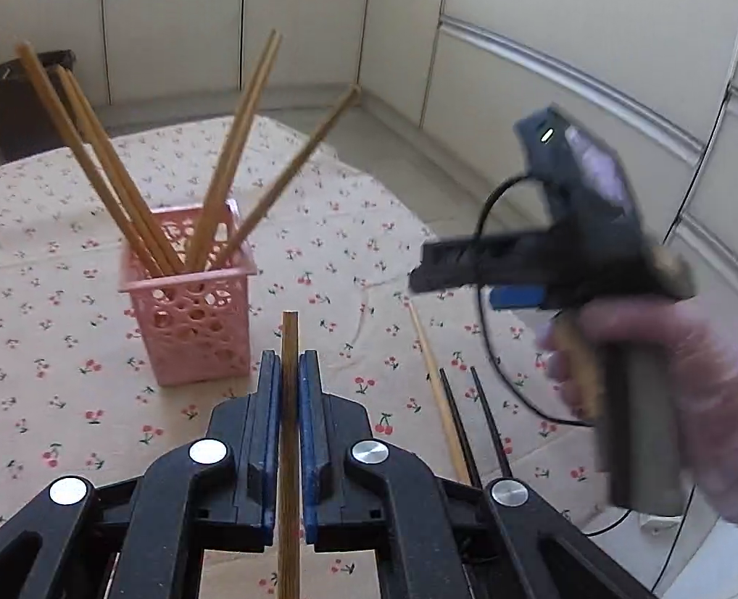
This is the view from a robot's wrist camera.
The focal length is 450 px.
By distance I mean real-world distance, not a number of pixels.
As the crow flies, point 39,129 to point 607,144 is 119 cm.
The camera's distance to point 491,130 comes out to 93 cm.
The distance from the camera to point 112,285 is 34 cm.
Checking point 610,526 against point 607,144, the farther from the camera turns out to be point 607,144.
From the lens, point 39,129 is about 76 cm away.
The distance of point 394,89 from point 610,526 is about 124 cm.
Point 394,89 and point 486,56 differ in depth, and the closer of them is point 486,56.
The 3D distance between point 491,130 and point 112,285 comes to 86 cm.
